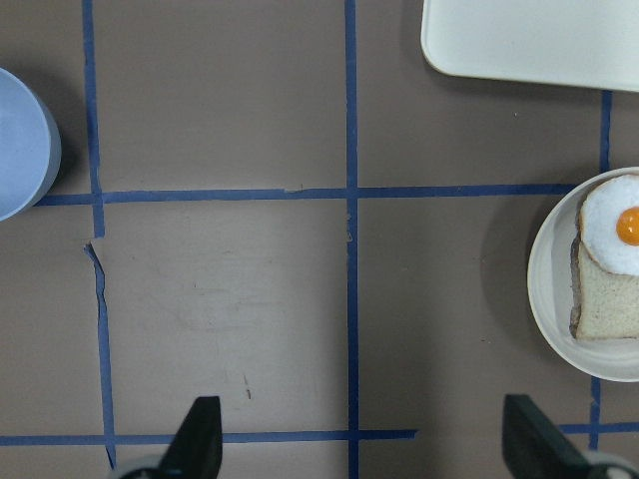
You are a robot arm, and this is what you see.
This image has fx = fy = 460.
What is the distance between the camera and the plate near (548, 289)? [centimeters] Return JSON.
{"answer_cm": 44.2}

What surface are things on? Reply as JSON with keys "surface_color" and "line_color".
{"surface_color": "grey-brown", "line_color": "dark blue"}

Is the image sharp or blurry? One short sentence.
The image is mostly sharp.

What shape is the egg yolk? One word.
Round

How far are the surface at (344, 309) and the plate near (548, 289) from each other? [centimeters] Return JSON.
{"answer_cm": 19.6}

